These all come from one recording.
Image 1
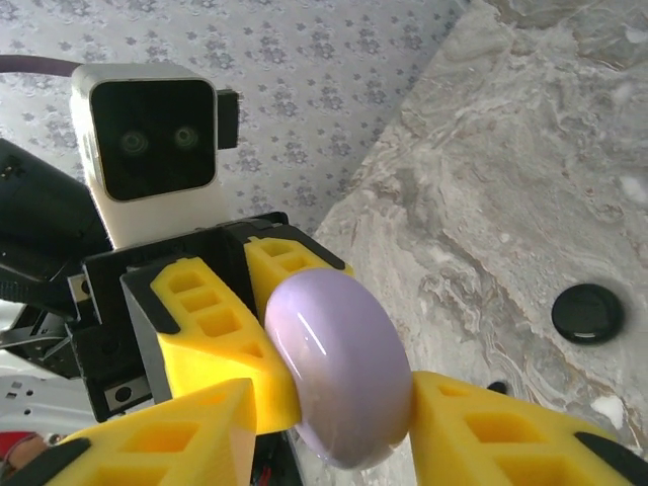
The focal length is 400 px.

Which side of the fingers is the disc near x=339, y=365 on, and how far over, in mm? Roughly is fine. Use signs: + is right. +2
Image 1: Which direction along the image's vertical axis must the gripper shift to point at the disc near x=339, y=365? up
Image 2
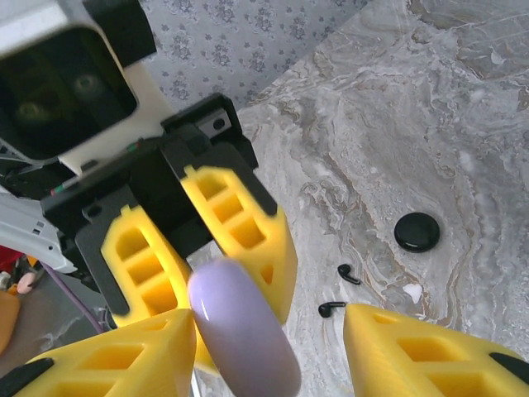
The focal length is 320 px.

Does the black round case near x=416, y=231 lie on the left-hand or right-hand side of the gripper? right
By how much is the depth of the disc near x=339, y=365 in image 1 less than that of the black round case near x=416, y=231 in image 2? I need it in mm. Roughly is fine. 286
